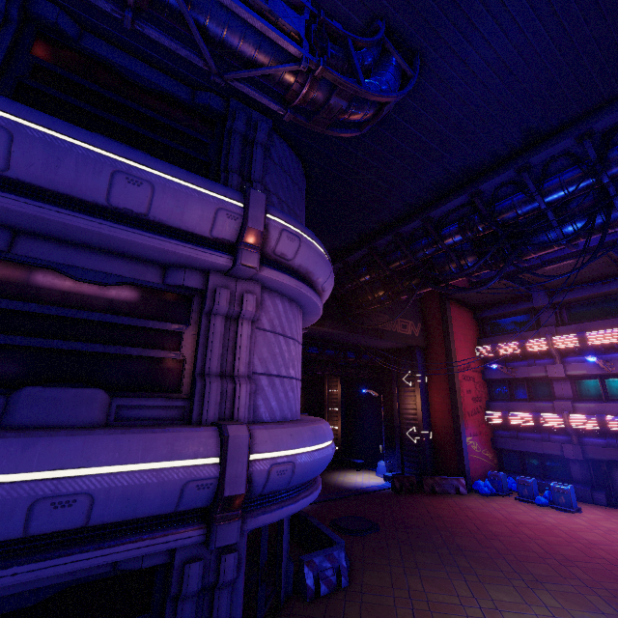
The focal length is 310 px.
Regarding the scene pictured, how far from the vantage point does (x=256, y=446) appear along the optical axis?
5328 mm

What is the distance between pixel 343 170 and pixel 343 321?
33.3ft

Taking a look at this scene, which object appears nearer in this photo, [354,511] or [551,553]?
[551,553]

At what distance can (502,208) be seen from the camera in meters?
10.9

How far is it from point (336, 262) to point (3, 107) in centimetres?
1363

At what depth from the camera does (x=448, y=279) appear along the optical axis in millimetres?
13984

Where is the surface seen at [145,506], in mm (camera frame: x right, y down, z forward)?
(-2282, 2753, 4309)

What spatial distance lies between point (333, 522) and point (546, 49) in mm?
17080

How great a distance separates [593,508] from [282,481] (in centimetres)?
2042

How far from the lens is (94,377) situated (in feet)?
17.3

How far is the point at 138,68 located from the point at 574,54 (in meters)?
9.74

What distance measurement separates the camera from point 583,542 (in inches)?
484

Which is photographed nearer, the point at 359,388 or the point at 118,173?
the point at 118,173

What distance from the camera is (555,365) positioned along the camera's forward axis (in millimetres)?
19562

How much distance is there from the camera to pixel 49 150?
455 cm

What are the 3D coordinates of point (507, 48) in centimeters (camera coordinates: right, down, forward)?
(439, -576, 684)

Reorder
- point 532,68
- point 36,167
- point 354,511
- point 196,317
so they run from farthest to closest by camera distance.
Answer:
point 354,511
point 532,68
point 196,317
point 36,167

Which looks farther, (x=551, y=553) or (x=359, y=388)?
(x=359, y=388)

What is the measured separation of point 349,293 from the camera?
18094 mm

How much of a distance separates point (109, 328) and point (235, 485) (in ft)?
11.5

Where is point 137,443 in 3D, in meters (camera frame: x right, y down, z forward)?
(-2.45, 1.92, 4.41)

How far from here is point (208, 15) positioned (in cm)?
422

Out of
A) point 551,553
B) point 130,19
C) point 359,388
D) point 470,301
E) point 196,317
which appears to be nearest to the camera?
point 130,19
